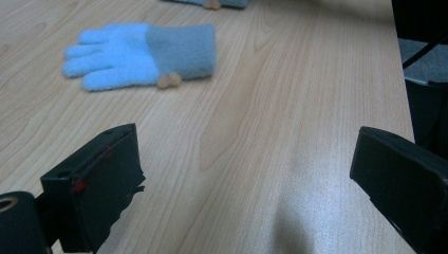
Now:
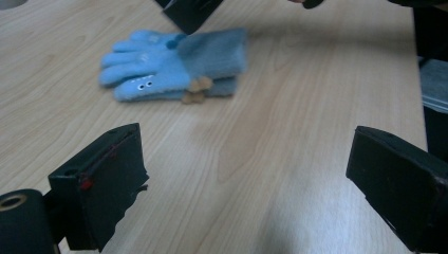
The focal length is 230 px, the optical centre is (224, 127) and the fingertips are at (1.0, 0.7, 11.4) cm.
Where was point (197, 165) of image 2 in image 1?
[177, 153]
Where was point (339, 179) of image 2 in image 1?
[327, 157]
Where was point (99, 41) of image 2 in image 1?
[63, 28]
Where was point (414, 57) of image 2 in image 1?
[394, 31]
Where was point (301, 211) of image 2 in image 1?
[290, 193]
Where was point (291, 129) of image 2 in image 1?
[275, 109]
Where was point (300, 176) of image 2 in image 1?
[287, 157]
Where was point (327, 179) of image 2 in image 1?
[314, 158]
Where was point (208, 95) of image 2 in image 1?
[186, 78]
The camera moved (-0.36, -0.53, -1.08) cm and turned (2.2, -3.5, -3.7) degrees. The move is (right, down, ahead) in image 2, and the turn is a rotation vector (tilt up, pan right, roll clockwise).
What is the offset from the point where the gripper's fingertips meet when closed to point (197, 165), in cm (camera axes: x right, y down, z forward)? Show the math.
Same point in image 1: (177, 153)
Lens distortion: small
With the camera's turn undone = (177, 153) rotated by (-2.2, 3.5, 3.7) degrees = (189, 159)
Shift in x = 189 - 197 = -8 px, too small to triangulate
Depth ≈ 16.0 cm
Right of the camera = (x - centre x) × depth / focal length = (197 - 224) × 16.0 / 230 = -1.9 cm
Down from the camera = (y - centre y) × depth / focal length = (165 - 127) × 16.0 / 230 = 2.6 cm
From the fingertips = (right, down, depth) - fingertips = (-1.9, 2.6, 16.0) - (1.0, 0.7, 11.4) = (-2.9, 1.9, 4.6) cm
Between the fingers? no
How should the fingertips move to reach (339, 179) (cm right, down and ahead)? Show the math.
Same point in image 1: (327, 157)
Lens distortion: small
With the camera's turn undone = (327, 157) rotated by (-2.2, 3.5, 3.7) degrees = (343, 174)
Shift in y = 174 - 179 = -5 px, too small to triangulate
Depth ≈ 15.3 cm
Right of the camera = (x - centre x) × depth / focal length = (339 - 224) × 15.3 / 230 = 7.7 cm
Down from the camera = (y - centre y) × depth / focal length = (179 - 127) × 15.3 / 230 = 3.5 cm
From the fingertips = (right, down, depth) - fingertips = (7.7, 3.5, 15.3) - (1.0, 0.7, 11.4) = (6.7, 2.8, 3.9) cm
Between the fingers? no
